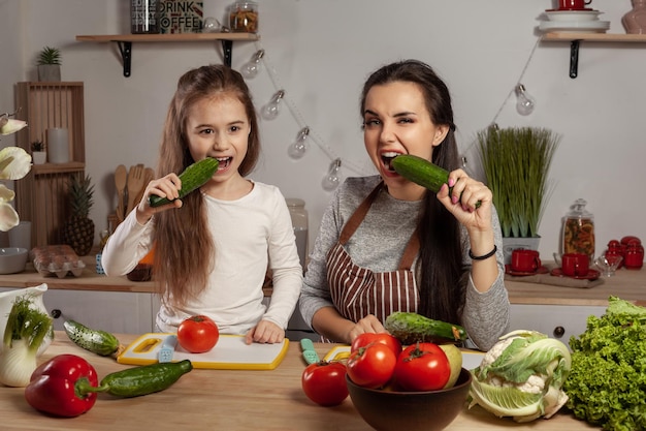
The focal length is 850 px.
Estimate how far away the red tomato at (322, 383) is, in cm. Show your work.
Endpoints: (301, 384), (347, 384)
Real size ≈ 8.2 cm
Size in the image = 347 - 301 = 46 px
Depth = focal length * real size / size in the image = 850 * 8.2 / 46 = 151.5 cm
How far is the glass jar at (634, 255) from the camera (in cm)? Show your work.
Endpoints: (634, 237), (634, 269)
Real size ≈ 13.1 cm
Size in the image = 269 - 237 = 32 px
Depth = focal length * real size / size in the image = 850 * 13.1 / 32 = 348.0 cm
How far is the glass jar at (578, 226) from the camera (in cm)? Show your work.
Endpoints: (579, 198), (579, 254)
Real size ≈ 22.7 cm
Size in the image = 254 - 198 = 56 px
Depth = focal length * real size / size in the image = 850 * 22.7 / 56 = 344.6 cm
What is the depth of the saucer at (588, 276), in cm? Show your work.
Endpoints: (549, 273), (600, 275)
Real size ≈ 19.1 cm
Size in the image = sqrt((600 - 549)^2 + (275 - 273)^2) = 51 px
Depth = focal length * real size / size in the image = 850 * 19.1 / 51 = 318.3 cm
